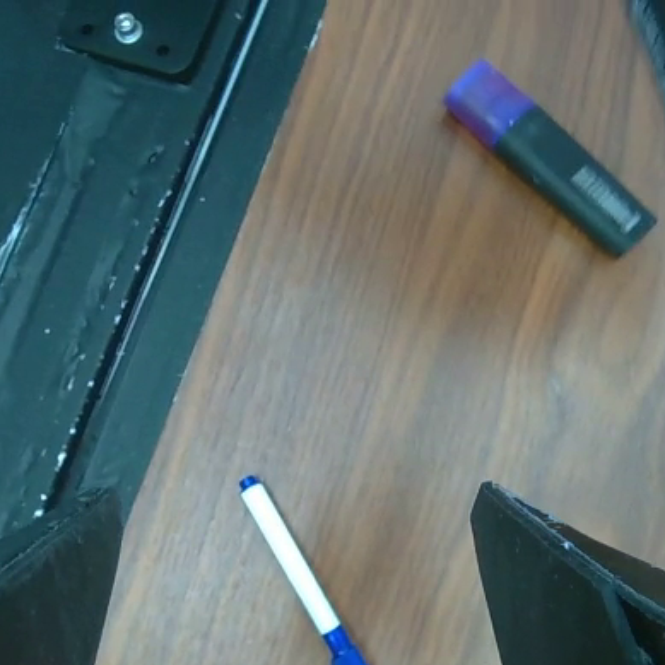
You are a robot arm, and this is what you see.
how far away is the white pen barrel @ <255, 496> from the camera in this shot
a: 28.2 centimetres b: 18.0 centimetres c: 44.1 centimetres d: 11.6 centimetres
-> a
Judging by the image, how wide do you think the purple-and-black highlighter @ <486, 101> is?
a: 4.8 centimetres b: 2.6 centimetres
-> b
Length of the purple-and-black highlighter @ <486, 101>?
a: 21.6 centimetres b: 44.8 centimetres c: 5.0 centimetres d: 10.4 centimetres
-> d
